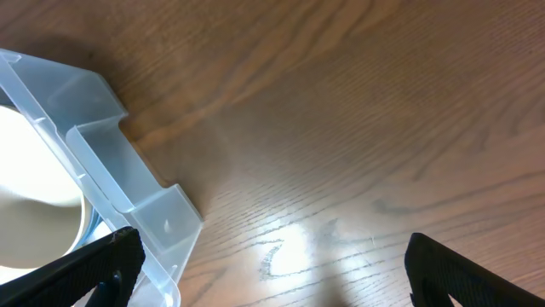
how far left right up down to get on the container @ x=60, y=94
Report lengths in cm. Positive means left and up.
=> [+19.9, +1.4]
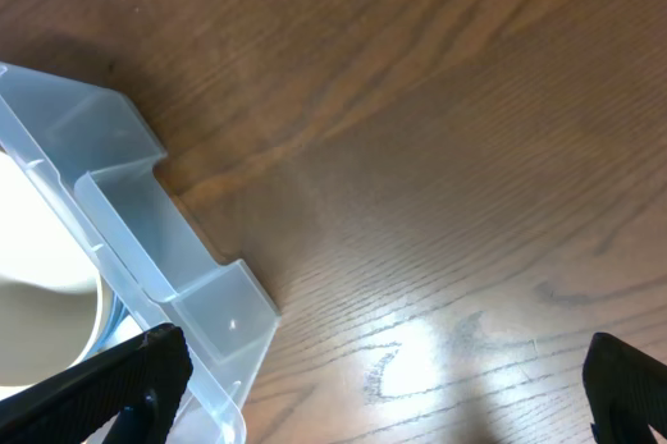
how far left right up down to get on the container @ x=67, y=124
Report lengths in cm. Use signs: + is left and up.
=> [+19.8, +1.4]
